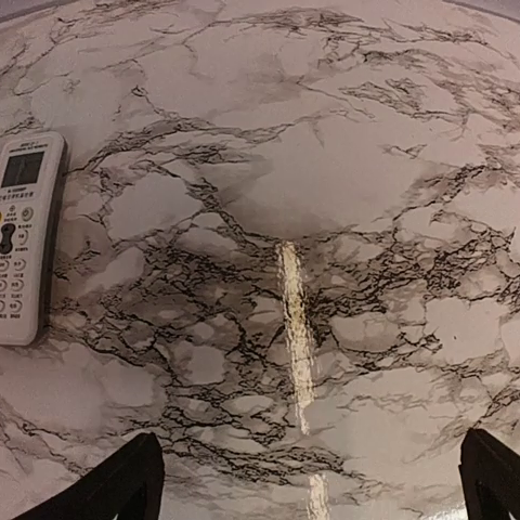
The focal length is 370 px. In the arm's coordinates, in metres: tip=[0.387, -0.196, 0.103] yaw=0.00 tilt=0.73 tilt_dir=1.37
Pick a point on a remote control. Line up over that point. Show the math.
Remote control: at (13, 264)
Going straight down, the gripper lands at: (281, 419)
Offset right in the image ~ -0.154 m
Offset up in the image ~ 0.074 m
Image right, in the arm's axes = (cos(yaw), sin(yaw)) = (cos(0.00), sin(0.00)) = (1.000, 0.000)
Image up, in the arm's axes = (-sin(yaw), cos(yaw)) = (0.000, 1.000)
Move = offset right * image right + offset up * image up = -0.154 * (1.000, 0.000) + 0.074 * (0.000, 1.000) = (-0.154, 0.074) m
New position = tip + move = (0.387, -0.196) + (-0.154, 0.074) = (0.233, -0.122) m
Length of the move = sqrt((-0.154)**2 + 0.074**2) = 0.171 m
Lined up before moving (within 0.02 m)? 0.171 >= 0.02, so no
